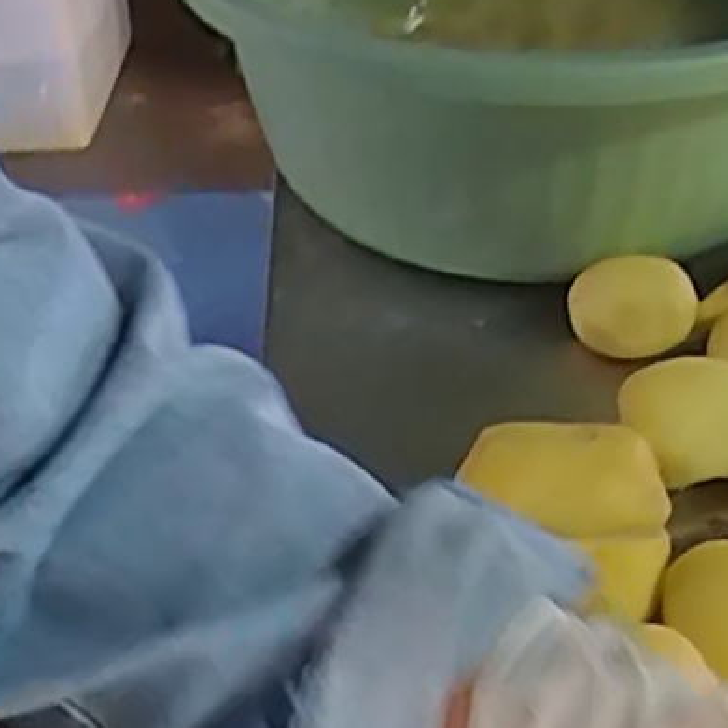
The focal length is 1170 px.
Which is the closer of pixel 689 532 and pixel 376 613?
pixel 376 613

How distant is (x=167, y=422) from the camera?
12.61 inches

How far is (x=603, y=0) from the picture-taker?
0.830 meters

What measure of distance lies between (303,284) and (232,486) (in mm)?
384

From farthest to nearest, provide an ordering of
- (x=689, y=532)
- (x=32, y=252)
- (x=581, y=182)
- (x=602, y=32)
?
1. (x=602, y=32)
2. (x=581, y=182)
3. (x=689, y=532)
4. (x=32, y=252)

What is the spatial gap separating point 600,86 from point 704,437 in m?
0.164

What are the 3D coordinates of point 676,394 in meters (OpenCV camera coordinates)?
(0.144, 0.014, 0.538)

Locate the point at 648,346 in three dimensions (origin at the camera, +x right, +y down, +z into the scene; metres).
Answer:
(0.146, -0.009, 0.602)

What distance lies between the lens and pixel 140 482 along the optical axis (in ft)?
1.032

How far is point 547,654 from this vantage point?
0.924 ft

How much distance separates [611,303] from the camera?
602 millimetres

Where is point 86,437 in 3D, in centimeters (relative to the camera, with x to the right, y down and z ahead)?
(-7.0, 1.9, 29.6)

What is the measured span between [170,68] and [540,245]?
6.745 feet

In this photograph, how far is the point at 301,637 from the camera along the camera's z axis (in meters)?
0.280

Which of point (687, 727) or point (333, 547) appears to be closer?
point (687, 727)

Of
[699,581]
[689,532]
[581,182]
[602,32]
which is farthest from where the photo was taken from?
[602,32]

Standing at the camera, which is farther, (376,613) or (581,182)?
(581,182)

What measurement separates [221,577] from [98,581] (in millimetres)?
38

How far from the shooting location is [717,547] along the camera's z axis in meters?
0.463

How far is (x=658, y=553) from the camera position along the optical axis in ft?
1.562

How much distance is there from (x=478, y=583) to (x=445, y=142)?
12.82 inches

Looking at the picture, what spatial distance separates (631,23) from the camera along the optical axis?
80.9cm

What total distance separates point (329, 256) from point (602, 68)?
0.248m
